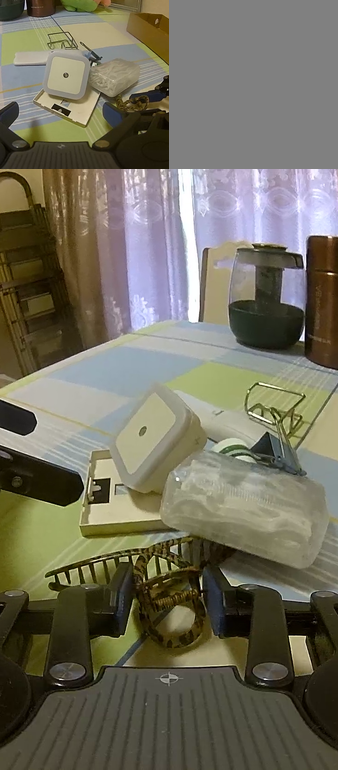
[INFO] the square white night light at <65, 75> distance from lens: 8.0 in.
[INFO] the white cover plate at <84, 112> to the white remote at <31, 60> straight line: 5.7 in.
[INFO] far object the point at <17, 120> vs the white remote at <31, 60>: The white remote at <31, 60>.
[INFO] nearer item, the point at <92, 133> vs the point at <135, 87>: The point at <92, 133>.
[INFO] depth to the white cover plate at <84, 112>: 8.2 in.
[INFO] estimated depth of the point at <82, 3>: 17.8 in.
[INFO] the point at <2, 33> camera range: 12.9 in.
[INFO] viewer distance to the point at <46, 127>: 7.2 in.
